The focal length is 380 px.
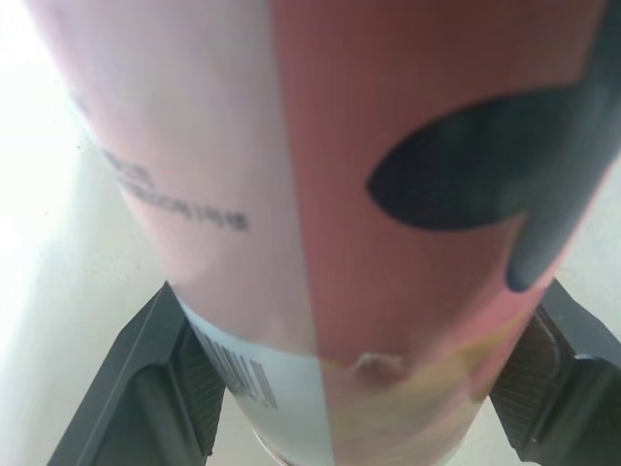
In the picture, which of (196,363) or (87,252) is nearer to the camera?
(196,363)

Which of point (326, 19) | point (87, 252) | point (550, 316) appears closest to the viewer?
point (326, 19)

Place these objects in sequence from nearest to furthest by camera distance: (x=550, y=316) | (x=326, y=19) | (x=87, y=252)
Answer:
(x=326, y=19), (x=550, y=316), (x=87, y=252)

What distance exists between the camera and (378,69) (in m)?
0.036

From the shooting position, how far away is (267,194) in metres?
0.043

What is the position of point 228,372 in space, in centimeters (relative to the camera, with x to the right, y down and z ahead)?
(-1.3, 2.2, 6.1)

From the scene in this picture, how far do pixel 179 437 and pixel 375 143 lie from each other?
57mm

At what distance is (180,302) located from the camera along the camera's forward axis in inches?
2.35

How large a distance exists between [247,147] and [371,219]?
0.63 inches

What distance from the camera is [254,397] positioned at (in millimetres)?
61

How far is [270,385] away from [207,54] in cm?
4.5

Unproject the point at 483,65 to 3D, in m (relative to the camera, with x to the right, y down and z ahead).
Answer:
(0.017, -0.016, 0.037)

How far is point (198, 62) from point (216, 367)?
49 millimetres

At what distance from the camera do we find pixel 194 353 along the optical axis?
2.46 inches

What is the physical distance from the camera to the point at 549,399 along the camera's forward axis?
0.061 metres

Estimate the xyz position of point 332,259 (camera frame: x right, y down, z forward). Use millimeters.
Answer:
(3, 3, 47)

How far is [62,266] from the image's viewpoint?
0.406ft

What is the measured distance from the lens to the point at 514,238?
0.166ft

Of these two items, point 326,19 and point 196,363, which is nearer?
point 326,19

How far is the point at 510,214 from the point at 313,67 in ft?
0.100

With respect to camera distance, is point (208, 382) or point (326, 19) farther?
point (208, 382)

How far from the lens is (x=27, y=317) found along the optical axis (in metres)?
0.117

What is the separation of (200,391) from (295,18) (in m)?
0.058
